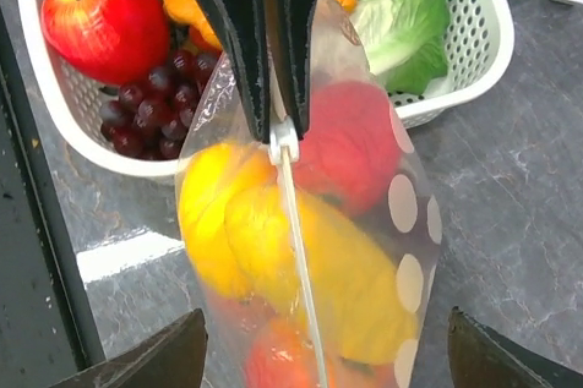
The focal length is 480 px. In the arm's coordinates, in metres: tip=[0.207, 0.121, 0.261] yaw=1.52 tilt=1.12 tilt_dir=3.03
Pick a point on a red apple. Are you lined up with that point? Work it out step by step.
Red apple: at (102, 22)
Going straight down, the gripper lands at: (285, 364)
Offset right in the image: about -0.130 m
Offset up in the image: about 0.211 m
Image right, in the arm's axes = (cos(yaw), sin(yaw)) = (cos(1.52), sin(1.52)) = (0.051, 0.999)
Image up, in the arm's axes = (-sin(yaw), cos(yaw)) = (-0.999, 0.051)
Move = offset right * image right + offset up * image up = -0.130 * (0.051, 0.999) + 0.211 * (-0.999, 0.051) = (-0.217, -0.119) m
Target = tip + move = (0.207, 0.121) + (-0.217, -0.119) = (-0.010, 0.002) m
Distance to move = sqrt((-0.217)^2 + (-0.119)^2) = 0.247 m
Lined up (within 0.02 m)? 0.247 >= 0.02, so no
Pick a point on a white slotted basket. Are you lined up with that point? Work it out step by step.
White slotted basket: at (466, 56)
Going straight down, the gripper lands at: (285, 364)
Offset right in the image: about 0.152 m
Offset up in the image: about 0.267 m
Image right, in the arm's axes = (cos(yaw), sin(yaw)) = (cos(1.52), sin(1.52)) = (0.051, 0.999)
Image up, in the arm's axes = (-sin(yaw), cos(yaw)) = (-0.999, 0.051)
Move = offset right * image right + offset up * image up = 0.152 * (0.051, 0.999) + 0.267 * (-0.999, 0.051) = (-0.259, 0.165) m
Target = tip + move = (0.207, 0.121) + (-0.259, 0.165) = (-0.052, 0.286) m
Distance to move = sqrt((-0.259)^2 + 0.165^2) = 0.307 m
Lined up (within 0.02 m)? 0.307 >= 0.02, so no
